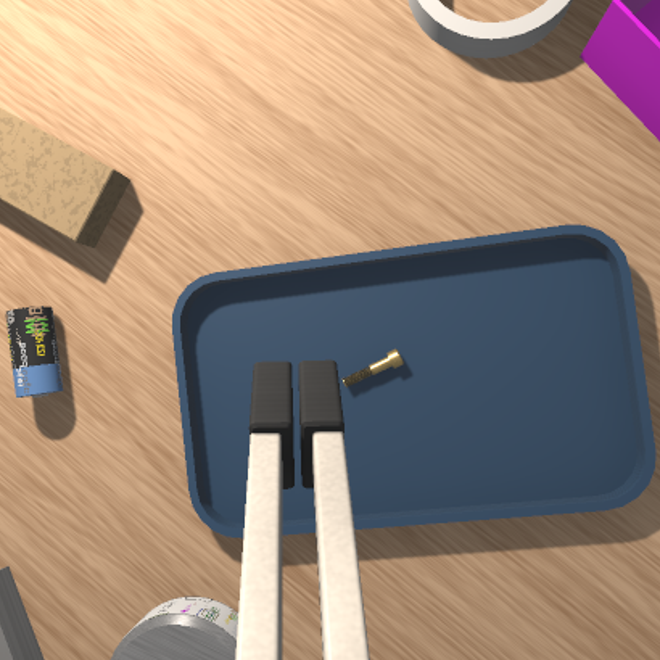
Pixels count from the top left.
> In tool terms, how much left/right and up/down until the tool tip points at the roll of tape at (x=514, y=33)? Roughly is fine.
Right 117mm / up 21mm
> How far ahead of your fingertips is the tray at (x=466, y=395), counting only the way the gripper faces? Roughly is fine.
211mm
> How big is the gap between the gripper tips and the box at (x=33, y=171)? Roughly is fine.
332mm
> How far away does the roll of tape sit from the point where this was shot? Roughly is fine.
358mm
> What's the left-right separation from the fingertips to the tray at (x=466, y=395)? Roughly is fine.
Right 95mm
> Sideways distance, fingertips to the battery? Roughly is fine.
Left 144mm
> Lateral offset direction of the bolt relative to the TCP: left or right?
Right
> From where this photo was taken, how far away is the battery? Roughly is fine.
392mm
